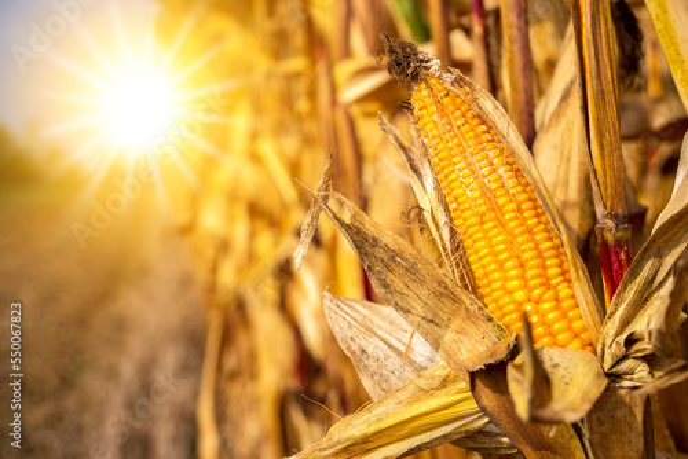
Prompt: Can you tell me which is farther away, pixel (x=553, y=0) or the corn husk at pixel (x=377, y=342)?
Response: pixel (x=553, y=0)

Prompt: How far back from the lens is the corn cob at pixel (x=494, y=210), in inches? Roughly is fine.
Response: 10in

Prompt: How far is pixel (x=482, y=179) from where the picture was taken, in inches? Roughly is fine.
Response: 11in

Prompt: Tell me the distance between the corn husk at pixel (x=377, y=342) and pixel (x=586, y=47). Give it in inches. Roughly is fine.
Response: 8in

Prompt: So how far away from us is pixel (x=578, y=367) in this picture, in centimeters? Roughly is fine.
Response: 23cm

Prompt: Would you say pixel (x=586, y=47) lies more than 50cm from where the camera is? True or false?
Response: false

